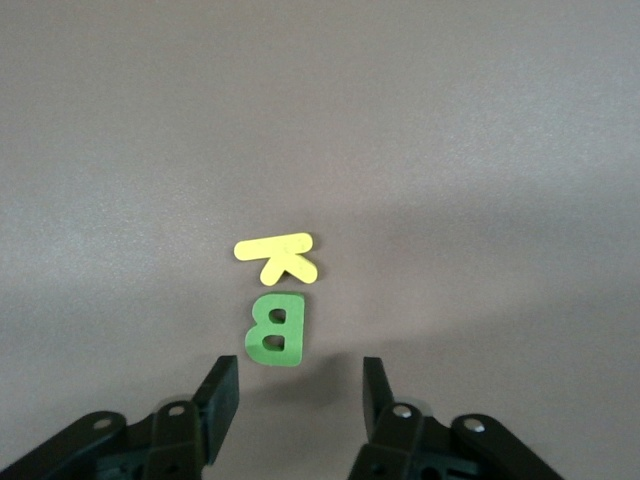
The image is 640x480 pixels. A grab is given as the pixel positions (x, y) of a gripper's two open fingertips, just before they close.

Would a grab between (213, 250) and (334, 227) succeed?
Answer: Yes

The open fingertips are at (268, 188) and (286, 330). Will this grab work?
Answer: No

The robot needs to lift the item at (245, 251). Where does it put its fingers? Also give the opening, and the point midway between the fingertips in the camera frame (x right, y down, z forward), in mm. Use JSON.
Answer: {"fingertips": [[186, 236], [370, 278]], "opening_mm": 83, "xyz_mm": [-19, 6, 170]}

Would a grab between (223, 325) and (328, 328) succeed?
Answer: Yes

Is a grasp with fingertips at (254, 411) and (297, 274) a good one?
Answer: No

